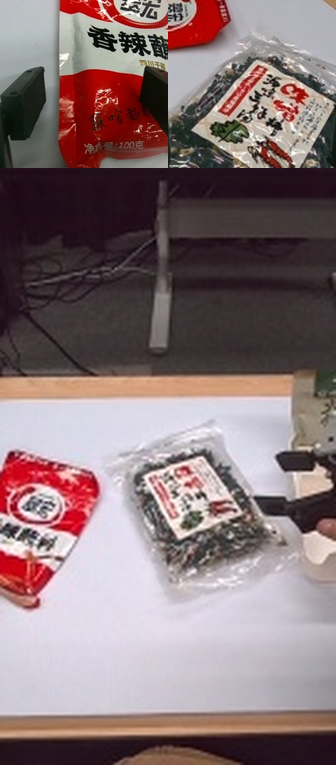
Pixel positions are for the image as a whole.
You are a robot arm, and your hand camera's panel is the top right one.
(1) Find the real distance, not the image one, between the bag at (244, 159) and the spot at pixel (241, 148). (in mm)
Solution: It's about 11 mm.
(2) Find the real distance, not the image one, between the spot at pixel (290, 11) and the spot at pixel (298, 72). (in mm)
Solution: It's about 143 mm.
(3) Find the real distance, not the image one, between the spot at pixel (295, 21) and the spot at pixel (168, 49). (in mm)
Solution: It's about 188 mm.
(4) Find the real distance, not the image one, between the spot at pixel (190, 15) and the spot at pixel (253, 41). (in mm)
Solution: It's about 98 mm.
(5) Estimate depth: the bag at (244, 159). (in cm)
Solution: I'd estimate 25.4 cm.
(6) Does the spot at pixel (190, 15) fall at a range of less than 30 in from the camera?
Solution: yes
